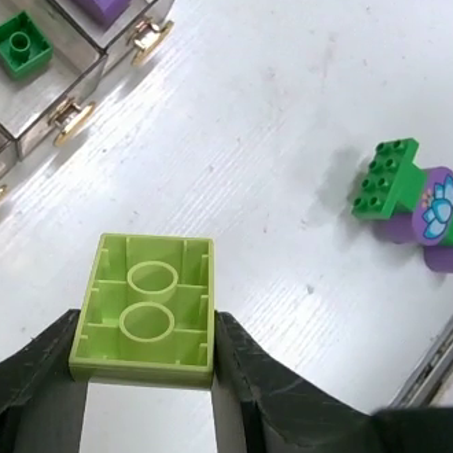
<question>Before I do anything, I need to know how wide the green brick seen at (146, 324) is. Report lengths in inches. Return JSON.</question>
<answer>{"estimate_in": 1.3}</answer>
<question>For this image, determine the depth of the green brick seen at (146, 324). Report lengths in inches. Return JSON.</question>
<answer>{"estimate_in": 5.3}</answer>
